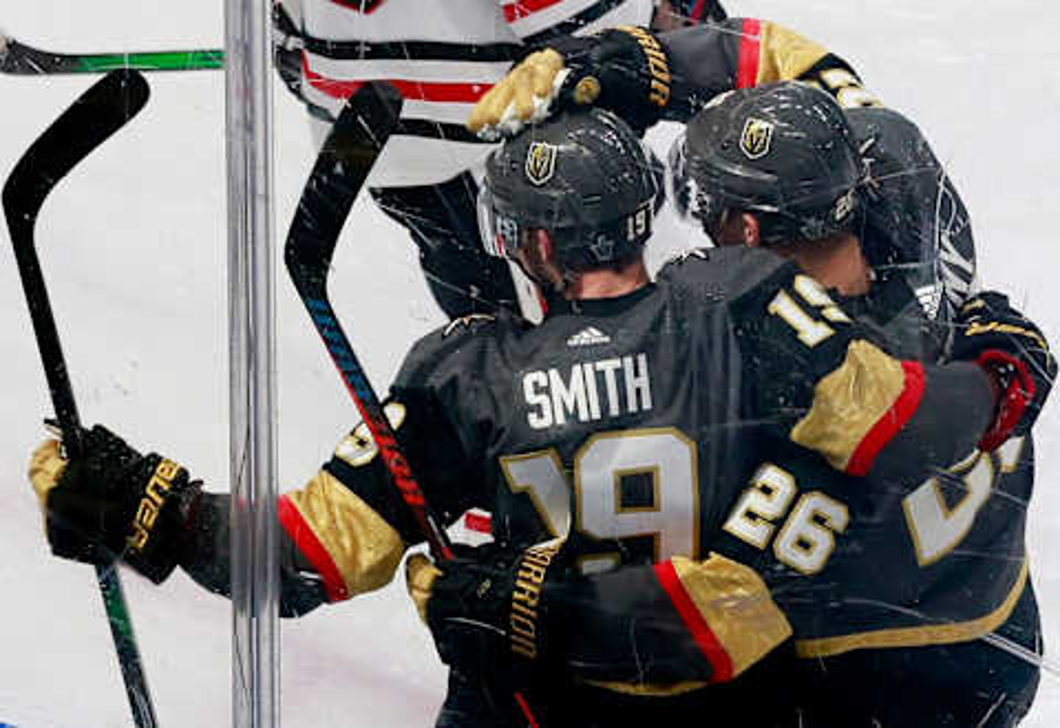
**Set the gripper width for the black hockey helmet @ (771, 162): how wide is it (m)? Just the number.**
0.23

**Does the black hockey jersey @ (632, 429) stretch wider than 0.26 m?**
Yep

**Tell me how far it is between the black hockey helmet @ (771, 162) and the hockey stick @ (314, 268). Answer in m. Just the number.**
0.75

